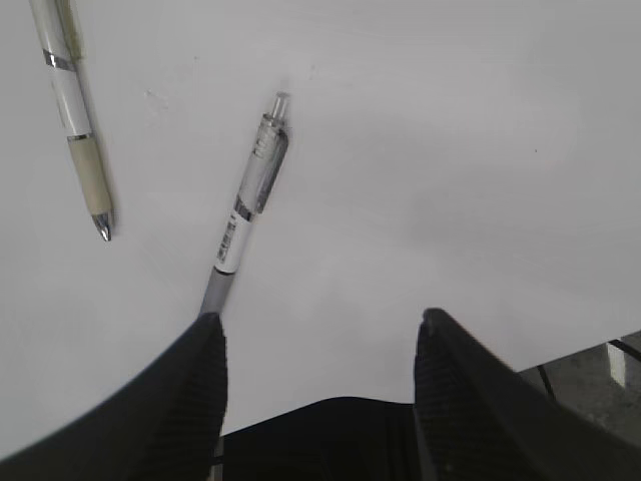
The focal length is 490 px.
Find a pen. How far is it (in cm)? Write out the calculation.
Location: (272, 140)
Edges: (235, 200), (263, 210)
Size in the image = √((263 − 235)² + (210 − 200)²) = 30 px
True size ≈ 1.5 cm
Depth = focal length × true size ÷ size in the image = 490 × 1.5 ÷ 30 = 24.5 cm
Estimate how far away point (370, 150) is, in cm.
24.0
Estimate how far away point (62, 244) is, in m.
0.269
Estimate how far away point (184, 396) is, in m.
0.087
